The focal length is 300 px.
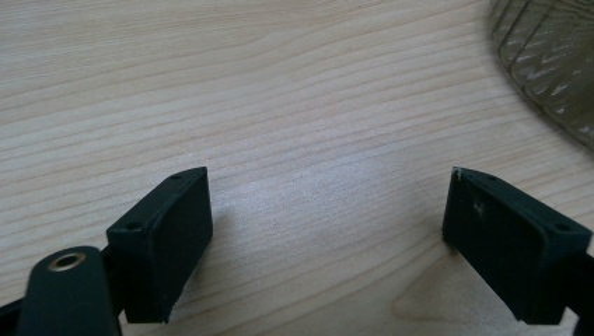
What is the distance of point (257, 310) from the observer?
0.089 metres

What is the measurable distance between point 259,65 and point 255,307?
0.333ft

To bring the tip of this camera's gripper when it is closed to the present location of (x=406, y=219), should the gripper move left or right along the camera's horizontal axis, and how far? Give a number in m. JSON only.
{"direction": "right", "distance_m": 0.026}

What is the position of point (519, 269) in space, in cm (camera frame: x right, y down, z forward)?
(4.7, 2.2, 6.4)

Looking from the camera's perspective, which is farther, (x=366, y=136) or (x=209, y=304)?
(x=366, y=136)

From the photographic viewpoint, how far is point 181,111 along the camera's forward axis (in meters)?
0.126

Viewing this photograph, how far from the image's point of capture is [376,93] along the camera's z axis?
13.0 centimetres

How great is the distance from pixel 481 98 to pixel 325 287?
10.2 cm

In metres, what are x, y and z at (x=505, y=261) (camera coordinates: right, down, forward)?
(0.047, 0.021, 0.068)

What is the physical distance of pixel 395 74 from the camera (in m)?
0.135

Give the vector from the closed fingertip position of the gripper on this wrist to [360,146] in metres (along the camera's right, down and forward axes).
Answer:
(0.014, -0.015, 0.004)

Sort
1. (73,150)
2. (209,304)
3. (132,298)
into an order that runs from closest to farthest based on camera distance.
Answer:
1. (132,298)
2. (209,304)
3. (73,150)

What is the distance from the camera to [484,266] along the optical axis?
7.4 centimetres

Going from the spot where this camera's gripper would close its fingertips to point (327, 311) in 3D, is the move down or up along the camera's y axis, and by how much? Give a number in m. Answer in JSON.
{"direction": "down", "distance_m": 0.035}

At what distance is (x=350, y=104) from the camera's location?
0.416 ft

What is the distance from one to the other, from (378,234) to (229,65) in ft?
0.323

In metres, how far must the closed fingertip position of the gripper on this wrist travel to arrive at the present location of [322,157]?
0.011

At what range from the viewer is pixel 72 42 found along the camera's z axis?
14.7 centimetres

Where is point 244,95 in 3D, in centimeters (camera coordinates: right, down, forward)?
(-2.2, -3.1, 13.0)

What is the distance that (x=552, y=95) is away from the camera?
12.4 cm

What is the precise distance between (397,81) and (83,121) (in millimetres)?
134

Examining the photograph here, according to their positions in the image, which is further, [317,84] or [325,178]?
[317,84]

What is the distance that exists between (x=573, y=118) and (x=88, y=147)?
191mm

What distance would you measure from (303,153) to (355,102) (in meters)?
0.033

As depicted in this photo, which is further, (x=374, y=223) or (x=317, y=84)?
(x=317, y=84)

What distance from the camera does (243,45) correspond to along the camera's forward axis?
0.145 m

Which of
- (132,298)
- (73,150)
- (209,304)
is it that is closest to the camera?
(132,298)
